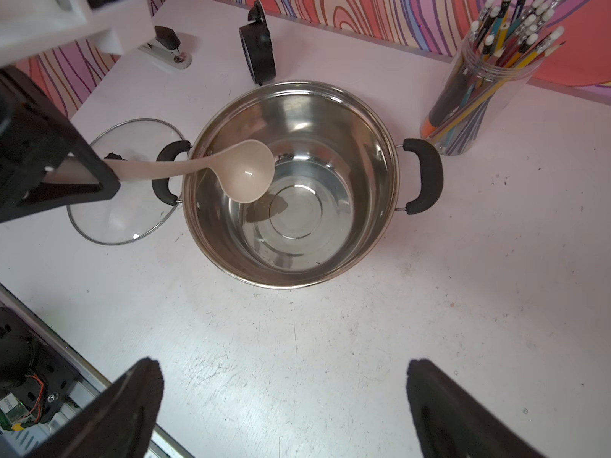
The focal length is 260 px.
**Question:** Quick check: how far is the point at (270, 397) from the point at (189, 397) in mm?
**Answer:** Roughly 117 mm

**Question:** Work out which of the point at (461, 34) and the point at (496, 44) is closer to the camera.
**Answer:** The point at (496, 44)

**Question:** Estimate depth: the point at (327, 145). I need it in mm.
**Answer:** Roughly 408 mm

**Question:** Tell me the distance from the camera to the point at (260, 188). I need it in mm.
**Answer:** Roughly 390 mm

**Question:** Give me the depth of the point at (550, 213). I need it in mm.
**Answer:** Roughly 394 mm

